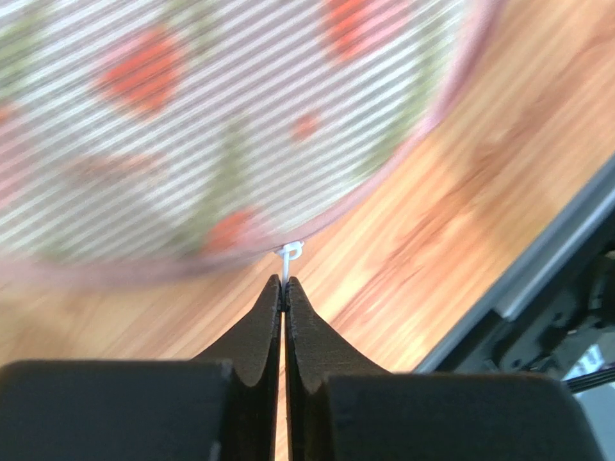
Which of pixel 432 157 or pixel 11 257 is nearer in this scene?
pixel 11 257

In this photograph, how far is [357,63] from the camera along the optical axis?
6.43 inches

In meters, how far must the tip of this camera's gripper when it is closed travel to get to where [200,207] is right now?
0.04

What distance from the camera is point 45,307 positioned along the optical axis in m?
0.14

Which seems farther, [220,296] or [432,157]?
[432,157]

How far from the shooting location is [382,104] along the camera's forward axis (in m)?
0.17

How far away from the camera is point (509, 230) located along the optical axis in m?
0.24

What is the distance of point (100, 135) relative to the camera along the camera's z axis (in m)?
0.13

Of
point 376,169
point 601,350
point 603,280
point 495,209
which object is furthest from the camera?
point 601,350

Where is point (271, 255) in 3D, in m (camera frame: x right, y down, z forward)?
(-0.015, 0.010, 0.176)

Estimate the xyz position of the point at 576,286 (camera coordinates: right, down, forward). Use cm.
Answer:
(17.0, 3.5, 26.9)

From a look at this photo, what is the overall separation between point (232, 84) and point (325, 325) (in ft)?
0.30

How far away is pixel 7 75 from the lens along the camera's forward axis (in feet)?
0.38

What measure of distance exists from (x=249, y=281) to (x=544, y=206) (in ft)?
0.59

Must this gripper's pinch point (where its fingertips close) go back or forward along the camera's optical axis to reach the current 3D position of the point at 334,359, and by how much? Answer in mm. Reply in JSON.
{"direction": "back", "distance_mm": 70}

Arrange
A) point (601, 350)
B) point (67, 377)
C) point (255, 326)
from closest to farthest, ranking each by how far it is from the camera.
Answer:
point (67, 377) < point (255, 326) < point (601, 350)

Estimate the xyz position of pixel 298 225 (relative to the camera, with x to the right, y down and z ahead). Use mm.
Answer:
(-4, -2, 175)

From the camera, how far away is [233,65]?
0.472 ft

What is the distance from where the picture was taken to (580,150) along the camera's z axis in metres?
0.25

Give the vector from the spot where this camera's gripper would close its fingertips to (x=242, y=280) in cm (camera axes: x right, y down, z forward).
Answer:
(-1.9, 0.0, 2.4)

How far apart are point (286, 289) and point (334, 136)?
6.9 centimetres

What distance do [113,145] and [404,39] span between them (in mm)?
120

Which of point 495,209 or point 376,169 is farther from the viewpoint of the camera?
point 495,209

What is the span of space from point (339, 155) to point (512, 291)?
0.528 ft

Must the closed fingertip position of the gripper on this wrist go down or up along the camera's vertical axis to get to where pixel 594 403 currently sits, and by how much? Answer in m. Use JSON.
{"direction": "down", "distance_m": 0.116}

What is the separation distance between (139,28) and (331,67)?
2.73 inches

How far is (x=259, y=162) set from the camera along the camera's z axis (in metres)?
0.16
